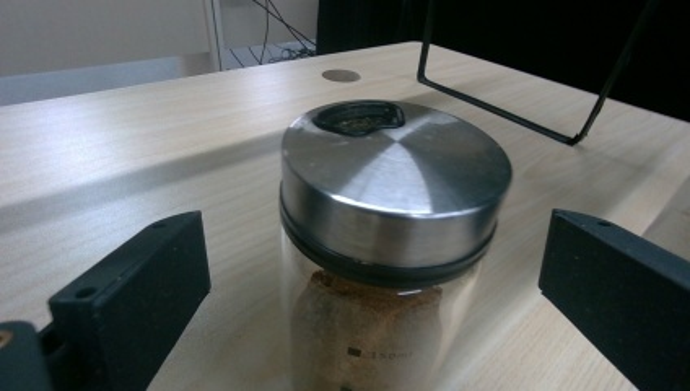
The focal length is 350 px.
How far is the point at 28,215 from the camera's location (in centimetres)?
25.0

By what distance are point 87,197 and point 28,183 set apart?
56 mm

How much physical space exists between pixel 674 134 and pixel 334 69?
18.70 inches

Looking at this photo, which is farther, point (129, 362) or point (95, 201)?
point (95, 201)

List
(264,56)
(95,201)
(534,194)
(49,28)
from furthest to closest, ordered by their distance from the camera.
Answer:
(264,56) > (49,28) > (534,194) > (95,201)

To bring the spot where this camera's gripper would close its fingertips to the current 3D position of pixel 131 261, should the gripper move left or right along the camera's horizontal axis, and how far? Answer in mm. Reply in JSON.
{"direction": "left", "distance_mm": 50}

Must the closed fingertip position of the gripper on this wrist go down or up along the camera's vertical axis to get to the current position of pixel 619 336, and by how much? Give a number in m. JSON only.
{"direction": "down", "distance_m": 0.022}

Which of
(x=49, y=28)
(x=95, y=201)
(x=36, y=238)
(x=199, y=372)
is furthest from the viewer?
(x=49, y=28)

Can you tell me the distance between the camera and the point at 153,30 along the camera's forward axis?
1338mm

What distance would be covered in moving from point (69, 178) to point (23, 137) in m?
0.10

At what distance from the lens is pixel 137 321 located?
0.211 ft

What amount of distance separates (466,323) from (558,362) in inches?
1.97

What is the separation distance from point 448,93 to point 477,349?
40.6 cm

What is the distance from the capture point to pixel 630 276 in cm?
7.0

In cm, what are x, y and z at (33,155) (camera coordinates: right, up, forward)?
(-27.6, 3.6, 31.1)

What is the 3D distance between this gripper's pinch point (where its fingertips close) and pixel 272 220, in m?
0.16

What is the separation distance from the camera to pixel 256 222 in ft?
0.86

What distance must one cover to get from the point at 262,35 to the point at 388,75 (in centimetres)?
124.8

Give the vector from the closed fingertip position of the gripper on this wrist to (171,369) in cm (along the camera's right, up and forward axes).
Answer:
(-9.4, -7.7, 5.8)

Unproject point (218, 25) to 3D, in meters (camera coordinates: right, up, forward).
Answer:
(-0.521, 0.705, 1.452)

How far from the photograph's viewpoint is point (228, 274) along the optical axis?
221 mm

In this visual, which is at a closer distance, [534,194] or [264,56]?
[534,194]

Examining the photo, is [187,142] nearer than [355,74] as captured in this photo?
Yes

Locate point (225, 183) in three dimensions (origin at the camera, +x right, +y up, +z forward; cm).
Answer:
(-10.1, 1.1, 29.8)

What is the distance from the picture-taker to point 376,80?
1.772ft

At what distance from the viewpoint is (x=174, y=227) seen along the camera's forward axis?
8.0cm

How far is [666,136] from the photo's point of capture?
0.45 m
